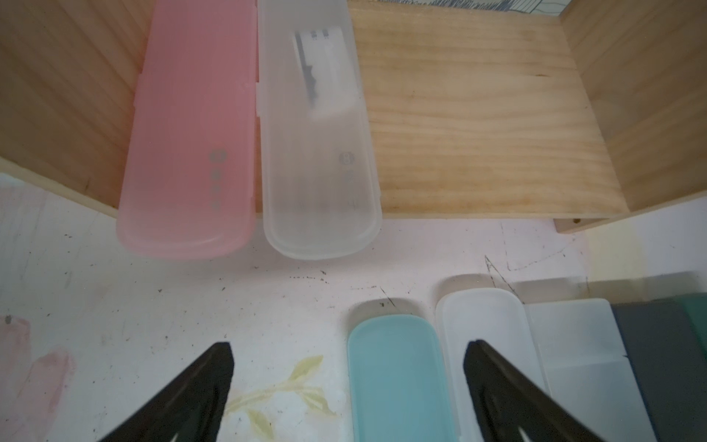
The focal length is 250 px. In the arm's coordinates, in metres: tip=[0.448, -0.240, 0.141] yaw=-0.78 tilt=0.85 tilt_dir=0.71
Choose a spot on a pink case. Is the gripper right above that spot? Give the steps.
Pink case: pixel (187, 198)
Where the gripper would land: (336, 336)
Offset right in the image ≈ -0.094 m
Offset up in the image ≈ 0.075 m
Image right, in the arm's axes = (cos(yaw), sin(yaw)) = (cos(-0.78), sin(-0.78)) = (0.711, -0.703)
Image up, in the arm's axes = (-sin(yaw), cos(yaw)) = (0.703, 0.711)
Move = offset right × image right + offset up × image up = -0.094 × (0.711, -0.703) + 0.075 × (0.703, 0.711) = (-0.014, 0.119) m
Target = tip + move = (0.448, -0.240) + (-0.014, 0.119) = (0.434, -0.121) m
Distance to move = √((-0.014)² + 0.119²) = 0.120 m
Lined up (within 0.02 m)? 0.120 ≥ 0.02, so no
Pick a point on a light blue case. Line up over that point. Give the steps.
Light blue case: pixel (401, 409)
Where the gripper would land: (336, 336)
Offset right in the image ≈ 0.049 m
Offset up in the image ≈ -0.046 m
Image right, in the arm's axes = (cos(yaw), sin(yaw)) = (cos(-0.78), sin(-0.78)) = (0.711, -0.703)
Image up, in the arm's axes = (-sin(yaw), cos(yaw)) = (0.703, 0.711)
Move = offset right × image right + offset up × image up = 0.049 × (0.711, -0.703) + (-0.046) × (0.703, 0.711) = (0.003, -0.067) m
Target = tip + move = (0.448, -0.240) + (0.003, -0.067) = (0.451, -0.307) m
Distance to move = √(0.003² + (-0.067)²) = 0.067 m
Lined up to begin with (within 0.02 m)? 0.067 ≥ 0.02, so no
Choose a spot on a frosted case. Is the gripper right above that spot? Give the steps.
Frosted case: pixel (322, 217)
Where the gripper would land: (336, 336)
Offset right in the image ≈ -0.013 m
Offset up in the image ≈ 0.067 m
Image right, in the arm's axes = (cos(yaw), sin(yaw)) = (cos(-0.78), sin(-0.78)) = (0.711, -0.703)
Image up, in the arm's axes = (-sin(yaw), cos(yaw)) = (0.703, 0.711)
Move = offset right × image right + offset up × image up = -0.013 × (0.711, -0.703) + 0.067 × (0.703, 0.711) = (0.038, 0.057) m
Target = tip + move = (0.448, -0.240) + (0.038, 0.057) = (0.486, -0.183) m
Distance to move = √(0.038² + 0.057²) = 0.069 m
Lined up (within 0.02 m)? 0.069 ≥ 0.02, so no
